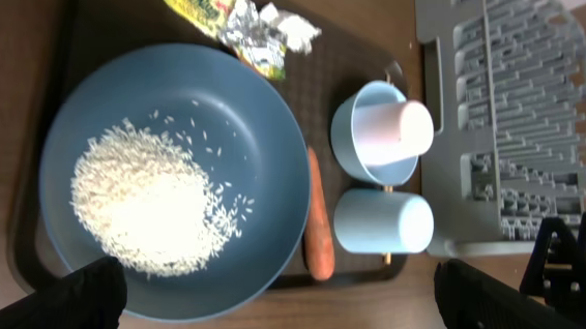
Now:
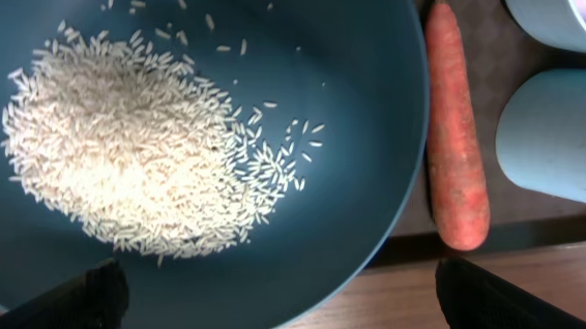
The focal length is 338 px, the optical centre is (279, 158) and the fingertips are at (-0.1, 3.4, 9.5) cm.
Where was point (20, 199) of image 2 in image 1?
[70, 217]
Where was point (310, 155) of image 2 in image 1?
[246, 216]
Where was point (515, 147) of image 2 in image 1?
[342, 226]
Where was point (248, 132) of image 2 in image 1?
[214, 197]
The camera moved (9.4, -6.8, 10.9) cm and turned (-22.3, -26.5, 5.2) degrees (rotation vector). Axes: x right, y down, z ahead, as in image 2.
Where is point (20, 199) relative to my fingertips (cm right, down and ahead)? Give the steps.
Same point in image 1: (70, 217)
Lens distortion: small
With the camera's turn undone = (70, 217) rotated by (22.3, 26.5, -5.2) degrees = (249, 92)
Parallax in x = 249 - 20 = 229 px
Pixels from centre = 249 - 279 = -30 px
Depth = (focal length * move right - pixels from centre * move ahead) / parallax = (338 * 9.4 - (-30) * 10.9) / 229 = (3177.2 - (-327)) / 229 = 3504.2 / 229 = 15.3 cm
Right of the camera: about -11.9 cm
Down from the camera: about 1.9 cm
From the fingertips = (right, down, depth) - fingertips = (-11.9, 1.9, 15.3) - (-0.1, 3.4, 9.5) = (-11.8, -1.5, 5.8) cm
Is that point where the fingertips would close? no
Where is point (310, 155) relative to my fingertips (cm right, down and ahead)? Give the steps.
Same point in image 1: (246, 216)
Lens distortion: small
With the camera's turn undone = (246, 216) rotated by (22.3, 26.5, -5.2) degrees = (410, 75)
Parallax in x = 410 - 310 = 100 px
Pixels from centre = 410 - 279 = 131 px
Depth = (focal length * move right - pixels from centre * move ahead) / parallax = (338 * 9.4 - 131 * 10.9) / 100 = (3177.2 - 1427.9) / 100 = 1749.3 / 100 = 17.5 cm
Right of the camera = (x - centre x) * depth / focal length = (310 - 279) * 17.5 / 338 = 1.6 cm
Down from the camera = (y - centre y) * depth / focal length = (155 - 158) * 17.5 / 338 = -0.2 cm
From the fingertips = (right, down, depth) - fingertips = (1.6, -0.2, 17.5) - (-0.1, 3.4, 9.5) = (1.7, -3.6, 8.0) cm
Is that point where the fingertips would close? no
